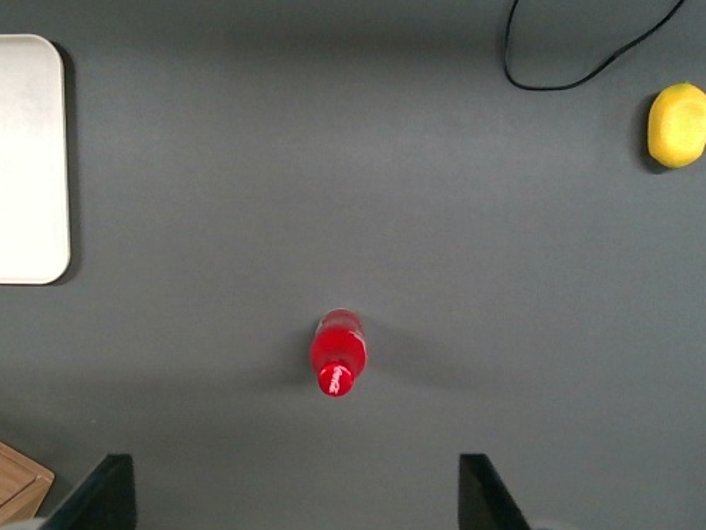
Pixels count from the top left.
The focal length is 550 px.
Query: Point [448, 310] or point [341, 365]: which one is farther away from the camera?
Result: point [448, 310]
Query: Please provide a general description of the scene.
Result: The photo shows a plain grey surface with a small red bottle near the middle and a yellow, lemon-like object towards the upper right. A white rounded rectangular item is partly visible on the left, a wooden item sits in the lower left corner, and a black cable curves across the upper right. Two dark gripper fingers are visible at the bottom edge.
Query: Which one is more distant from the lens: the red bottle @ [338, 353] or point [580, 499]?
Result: point [580, 499]
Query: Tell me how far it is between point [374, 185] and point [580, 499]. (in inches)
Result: 17
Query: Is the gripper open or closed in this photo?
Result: The gripper is open.
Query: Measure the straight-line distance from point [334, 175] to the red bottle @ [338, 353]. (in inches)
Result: 9
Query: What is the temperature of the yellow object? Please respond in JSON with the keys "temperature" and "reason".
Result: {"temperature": null, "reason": "The temperature of the yellow object cannot be determined from a photo."}
